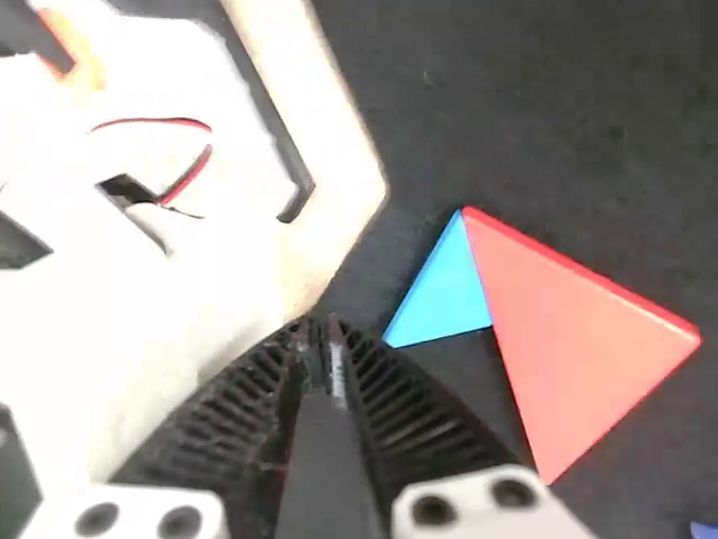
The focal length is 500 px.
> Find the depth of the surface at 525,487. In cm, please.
7.9 centimeters
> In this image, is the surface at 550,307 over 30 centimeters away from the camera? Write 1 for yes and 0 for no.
0
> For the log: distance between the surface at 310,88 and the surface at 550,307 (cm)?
9.4 centimeters
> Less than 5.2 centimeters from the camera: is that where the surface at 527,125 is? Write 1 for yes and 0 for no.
0
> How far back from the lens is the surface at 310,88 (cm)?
14.6 centimeters
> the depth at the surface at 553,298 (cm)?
14.5 centimeters
